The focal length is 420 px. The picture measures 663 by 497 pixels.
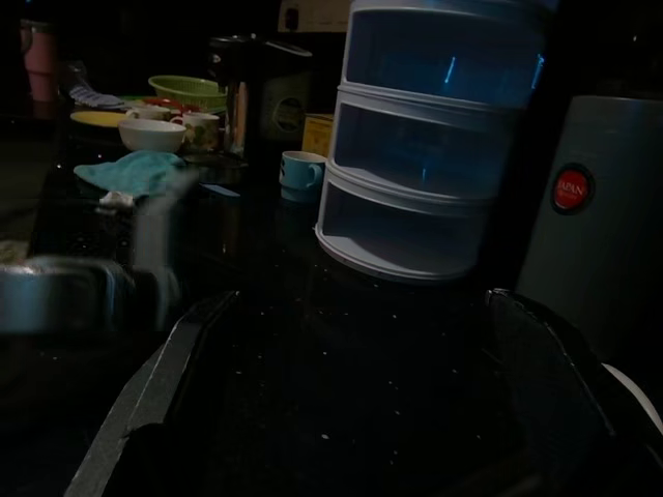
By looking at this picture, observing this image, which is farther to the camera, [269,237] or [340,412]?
[269,237]

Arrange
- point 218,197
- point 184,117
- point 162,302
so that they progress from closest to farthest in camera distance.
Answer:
point 162,302 → point 218,197 → point 184,117

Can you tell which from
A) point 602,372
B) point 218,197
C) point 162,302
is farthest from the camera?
point 218,197

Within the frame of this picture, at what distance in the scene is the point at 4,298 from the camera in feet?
0.69

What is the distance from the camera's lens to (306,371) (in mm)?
327

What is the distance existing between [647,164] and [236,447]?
363 millimetres

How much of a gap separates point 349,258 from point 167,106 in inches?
39.57

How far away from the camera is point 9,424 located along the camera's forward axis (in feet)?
0.80

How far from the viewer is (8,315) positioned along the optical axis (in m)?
0.21

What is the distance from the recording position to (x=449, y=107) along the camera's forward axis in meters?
0.43

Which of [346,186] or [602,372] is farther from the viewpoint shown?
[346,186]

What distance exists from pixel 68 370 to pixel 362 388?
208 mm

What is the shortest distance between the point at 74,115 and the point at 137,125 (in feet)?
1.02

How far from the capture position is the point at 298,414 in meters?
0.28

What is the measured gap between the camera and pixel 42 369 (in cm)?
28.5

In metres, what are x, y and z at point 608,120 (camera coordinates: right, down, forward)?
(0.224, -0.096, 0.337)

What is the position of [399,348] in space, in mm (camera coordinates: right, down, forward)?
(60, 97, 371)

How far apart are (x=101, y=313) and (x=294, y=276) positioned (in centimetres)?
25.4

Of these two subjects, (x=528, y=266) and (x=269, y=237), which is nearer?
(x=528, y=266)

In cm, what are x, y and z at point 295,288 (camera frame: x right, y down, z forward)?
(-3.8, 5.2, 45.0)

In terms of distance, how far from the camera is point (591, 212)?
353 mm

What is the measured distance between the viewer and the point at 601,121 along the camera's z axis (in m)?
0.34

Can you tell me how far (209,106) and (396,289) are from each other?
1.03 metres
